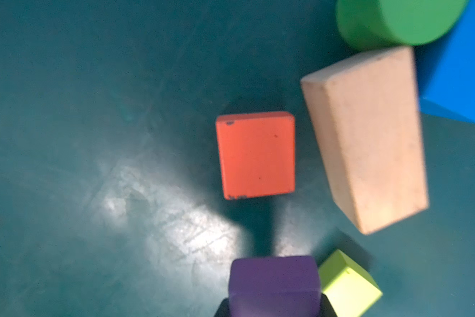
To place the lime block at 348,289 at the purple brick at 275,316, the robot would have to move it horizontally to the left in the image.
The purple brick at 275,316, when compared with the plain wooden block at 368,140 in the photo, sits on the left.
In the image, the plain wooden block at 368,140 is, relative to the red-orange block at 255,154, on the right.
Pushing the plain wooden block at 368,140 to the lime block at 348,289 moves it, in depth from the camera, farther
